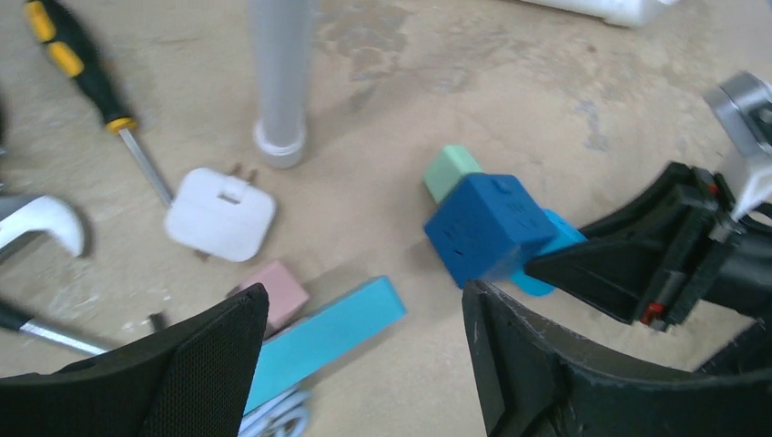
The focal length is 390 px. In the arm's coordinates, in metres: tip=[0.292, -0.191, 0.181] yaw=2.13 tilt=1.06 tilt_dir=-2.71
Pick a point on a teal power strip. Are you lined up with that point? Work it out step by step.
Teal power strip: at (352, 319)
Where the gripper would land if lowered vertically: (332, 295)
Gap right in the picture ≈ 0.010 m
Gap up in the picture ≈ -0.016 m
Picture right, in the arm's axes = (cos(yaw), sin(yaw)) = (cos(2.13), sin(2.13)) = (-0.531, 0.848)
Picture up, in the arm's axes = (-sin(yaw), cos(yaw)) = (-0.848, -0.531)
Move = gap right × picture right + gap up × picture up = 0.010 × (-0.531, 0.848) + (-0.016) × (-0.848, -0.531) = (0.008, 0.017) m
New position = tip + move = (0.292, -0.191) + (0.008, 0.017) = (0.300, -0.174) m
Length of the move = √(0.008² + 0.017²) = 0.019 m
Lined up (within 0.02 m)? 0.019 < 0.02, so yes
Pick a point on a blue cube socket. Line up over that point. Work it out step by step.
Blue cube socket: at (489, 228)
Where the gripper would land if lowered vertically: (332, 295)
Gap right in the picture ≈ 0.093 m
Gap up in the picture ≈ 0.042 m
Picture right, in the arm's axes = (cos(yaw), sin(yaw)) = (cos(2.13), sin(2.13)) = (-0.531, 0.848)
Picture up, in the arm's axes = (-sin(yaw), cos(yaw)) = (-0.848, -0.531)
Move = gap right × picture right + gap up × picture up = 0.093 × (-0.531, 0.848) + 0.042 × (-0.848, -0.531) = (-0.085, 0.057) m
New position = tip + move = (0.292, -0.191) + (-0.085, 0.057) = (0.207, -0.134) m
Length of the move = √((-0.085)² + 0.057²) = 0.102 m
Lined up to begin with (within 0.02 m)? 0.102 ≥ 0.02, so no
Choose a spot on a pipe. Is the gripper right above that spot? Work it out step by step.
Pipe: at (285, 84)
Where the gripper would land if lowered vertically: (332, 295)
Gap right in the picture ≈ -0.037 m
Gap up in the picture ≈ 0.094 m
Picture right, in the arm's axes = (cos(yaw), sin(yaw)) = (cos(2.13), sin(2.13)) = (-0.531, 0.848)
Picture up, in the arm's axes = (-sin(yaw), cos(yaw)) = (-0.848, -0.531)
Move = gap right × picture right + gap up × picture up = -0.037 × (-0.531, 0.848) + 0.094 × (-0.848, -0.531) = (-0.060, -0.081) m
New position = tip + move = (0.292, -0.191) + (-0.060, -0.081) = (0.232, -0.272) m
Length of the move = √((-0.060)² + (-0.081)²) = 0.101 m
Lined up (within 0.02 m)? 0.101 ≥ 0.02, so no
